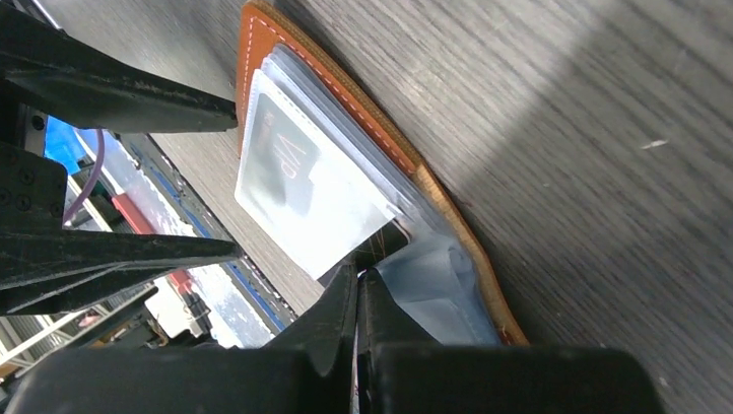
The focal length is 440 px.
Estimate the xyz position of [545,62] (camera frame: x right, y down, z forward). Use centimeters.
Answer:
(2.8, -2.3, 6.9)

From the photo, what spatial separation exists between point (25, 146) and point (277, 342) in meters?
0.145

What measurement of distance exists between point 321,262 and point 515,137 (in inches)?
3.26

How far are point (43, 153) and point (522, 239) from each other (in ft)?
0.604

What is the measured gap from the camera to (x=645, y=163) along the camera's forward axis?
0.066 m

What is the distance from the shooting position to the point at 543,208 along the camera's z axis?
0.086m

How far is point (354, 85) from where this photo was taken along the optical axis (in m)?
0.105

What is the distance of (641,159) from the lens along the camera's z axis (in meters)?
0.066

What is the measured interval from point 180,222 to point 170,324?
0.679 metres

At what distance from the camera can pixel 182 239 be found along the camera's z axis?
14.6 cm

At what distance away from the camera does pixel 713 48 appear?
52mm

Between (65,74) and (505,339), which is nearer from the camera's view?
(505,339)

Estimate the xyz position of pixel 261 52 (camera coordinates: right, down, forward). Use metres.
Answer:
(-0.027, -0.040, 0.115)

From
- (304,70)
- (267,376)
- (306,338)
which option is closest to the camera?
(267,376)

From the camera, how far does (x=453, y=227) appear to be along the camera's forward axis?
10.6 cm

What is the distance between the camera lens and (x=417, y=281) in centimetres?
11.7

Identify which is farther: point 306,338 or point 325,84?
point 325,84

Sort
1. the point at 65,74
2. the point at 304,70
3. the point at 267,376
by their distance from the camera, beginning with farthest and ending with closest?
the point at 65,74, the point at 304,70, the point at 267,376

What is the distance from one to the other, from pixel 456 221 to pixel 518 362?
0.239ft

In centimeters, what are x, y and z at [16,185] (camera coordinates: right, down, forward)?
(-12.4, -0.8, 15.4)

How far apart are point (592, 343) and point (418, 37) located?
0.250 ft

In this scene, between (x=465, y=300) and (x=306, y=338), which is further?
(x=465, y=300)

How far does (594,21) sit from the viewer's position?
0.060 metres
